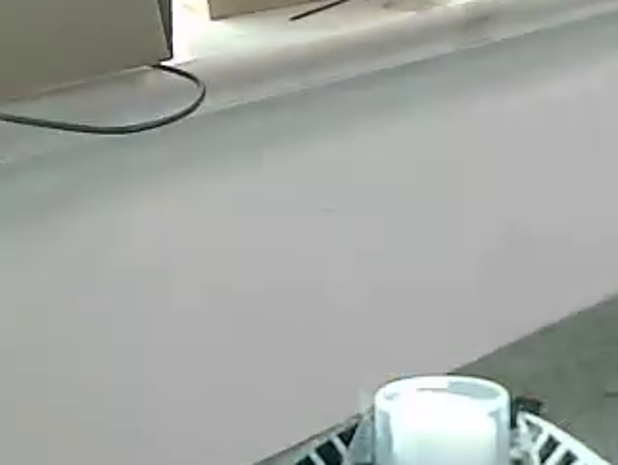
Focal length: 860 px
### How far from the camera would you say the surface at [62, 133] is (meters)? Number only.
0.405

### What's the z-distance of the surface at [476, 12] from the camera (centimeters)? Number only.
49.1

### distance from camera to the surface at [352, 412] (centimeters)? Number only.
58.8

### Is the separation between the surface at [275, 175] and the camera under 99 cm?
yes

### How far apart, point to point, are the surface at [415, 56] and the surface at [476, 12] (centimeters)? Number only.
4.4

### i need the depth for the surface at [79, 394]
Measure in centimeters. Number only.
48.9

